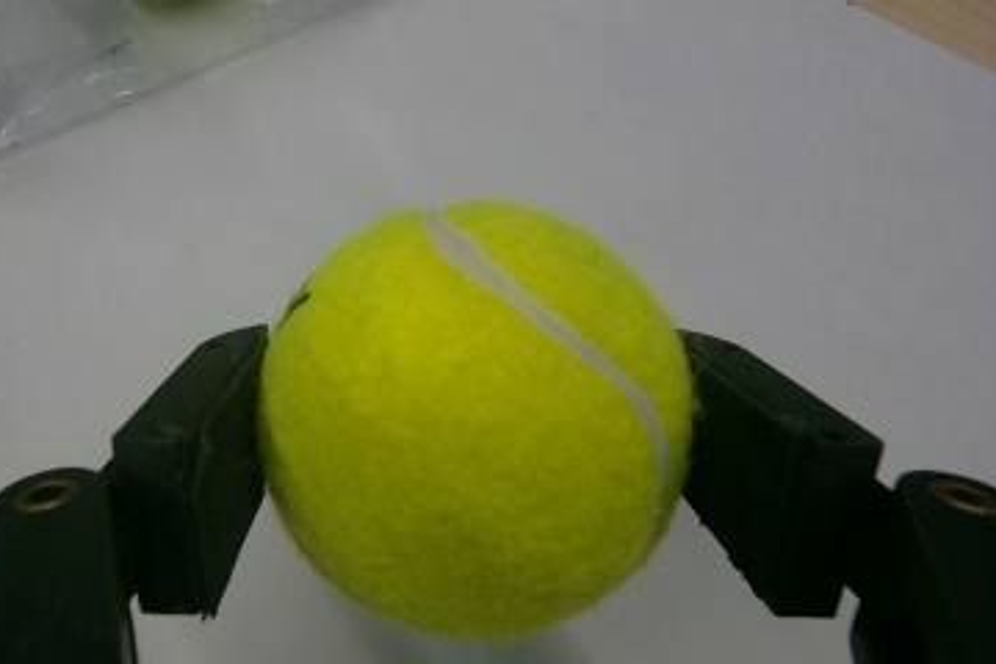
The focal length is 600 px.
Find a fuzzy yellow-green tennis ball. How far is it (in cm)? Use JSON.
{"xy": [477, 383], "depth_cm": 6.8}
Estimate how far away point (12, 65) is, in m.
0.253
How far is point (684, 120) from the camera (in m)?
0.234
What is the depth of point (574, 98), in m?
0.240
